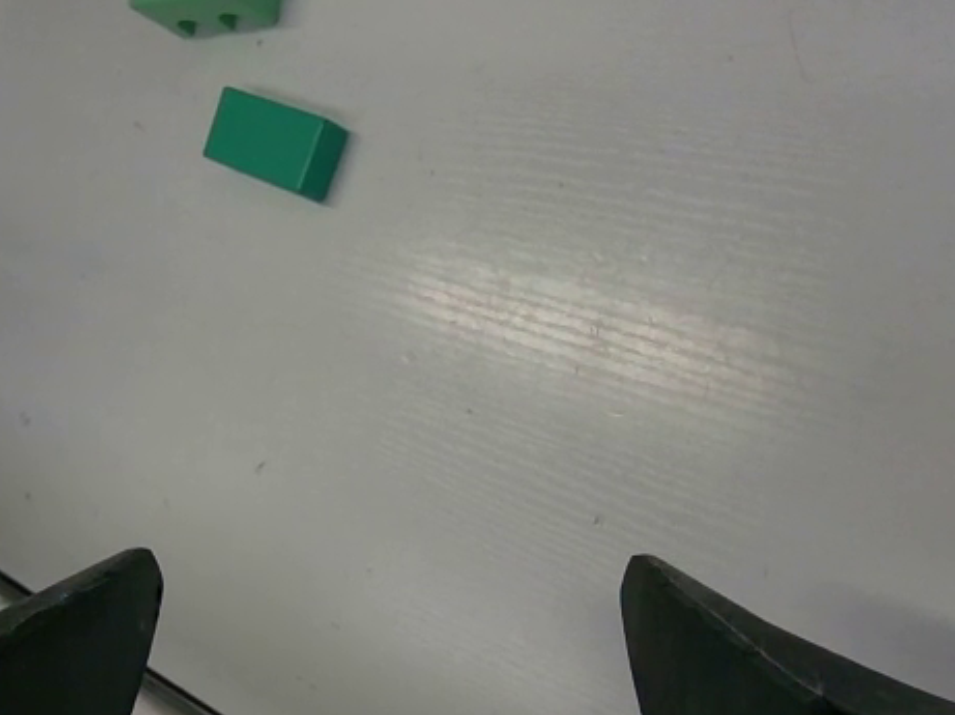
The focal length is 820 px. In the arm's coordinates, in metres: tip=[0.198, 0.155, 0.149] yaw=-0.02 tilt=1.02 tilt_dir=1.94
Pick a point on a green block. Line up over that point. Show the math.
Green block: at (272, 141)
Spot straight below the gripper: (622, 540)
Error right in the picture ≈ -0.131 m
Error up in the picture ≈ 0.153 m
Picture right, in the arm's axes = (cos(yaw), sin(yaw)) = (cos(-0.02), sin(-0.02)) = (1.000, -0.020)
Picture up, in the arm's axes = (-sin(yaw), cos(yaw)) = (0.020, 1.000)
Move = error right * picture right + error up * picture up = -0.131 * (1.000, -0.020) + 0.153 * (0.020, 1.000) = (-0.128, 0.156) m
New position = tip + move = (0.198, 0.155) + (-0.128, 0.156) = (0.070, 0.311) m
Length of the move = sqrt((-0.128)^2 + 0.156^2) = 0.202 m
Lined up before the move (within 0.02 m)? 0.202 >= 0.02, so no
